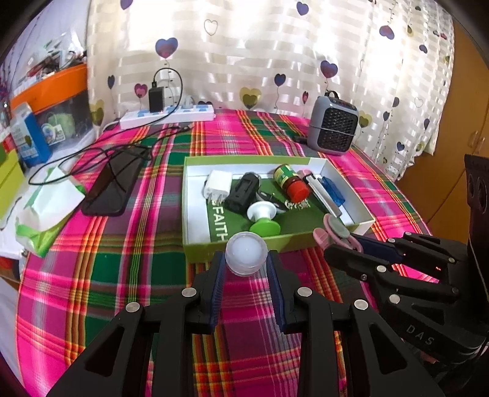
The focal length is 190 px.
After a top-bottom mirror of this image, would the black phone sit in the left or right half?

left

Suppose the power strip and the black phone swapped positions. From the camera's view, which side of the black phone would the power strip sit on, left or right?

left

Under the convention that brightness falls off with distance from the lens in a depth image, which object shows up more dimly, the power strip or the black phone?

the power strip

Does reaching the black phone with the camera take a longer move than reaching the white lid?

yes

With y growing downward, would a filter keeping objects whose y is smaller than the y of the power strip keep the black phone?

no

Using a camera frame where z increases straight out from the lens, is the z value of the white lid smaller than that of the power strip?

yes

